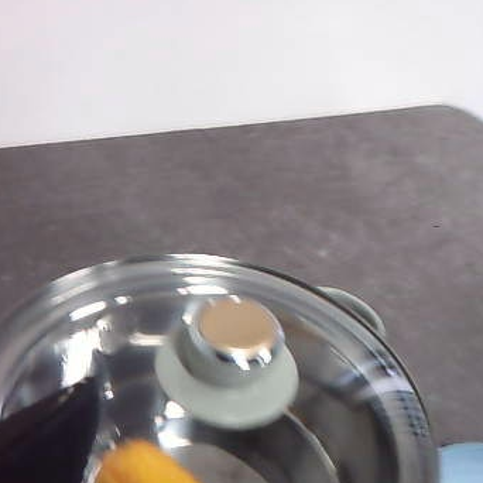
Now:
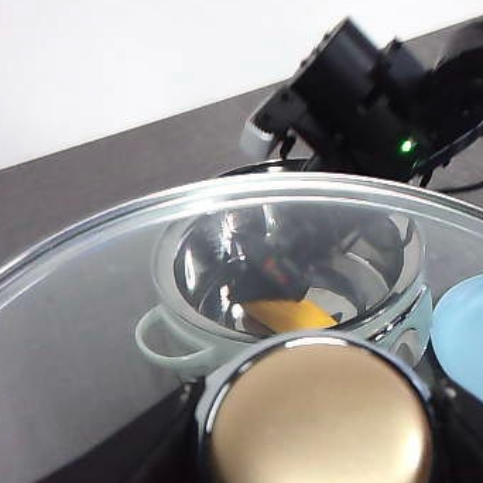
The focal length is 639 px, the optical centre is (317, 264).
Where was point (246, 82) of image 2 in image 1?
[114, 128]
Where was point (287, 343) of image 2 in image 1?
moved
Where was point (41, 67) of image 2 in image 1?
out of view
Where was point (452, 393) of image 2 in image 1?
on the gripper
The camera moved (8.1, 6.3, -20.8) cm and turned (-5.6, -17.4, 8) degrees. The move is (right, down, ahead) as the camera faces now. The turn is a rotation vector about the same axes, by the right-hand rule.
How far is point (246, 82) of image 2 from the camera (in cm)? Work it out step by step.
In image 1: (114, 128)
Lens distortion: small
Without the rotation = (114, 128) rotated by (5.6, 17.4, -8) degrees = (291, 86)
Disparity in x = 291 - 246 = 45 px
Pixels from centre = 291 - 317 = -26 px
Depth = (focal length · move right - pixels from centre · move ahead) / disparity = (639 · 8.1 - (-26) · (-20.8)) / 45 = (5175.9 - 540.8) / 45 = 4635.1 / 45 = 103.0 cm
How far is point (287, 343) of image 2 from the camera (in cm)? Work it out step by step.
In image 1: it moved, so can't triangulate
Estimated depth ≈ 11.3 cm
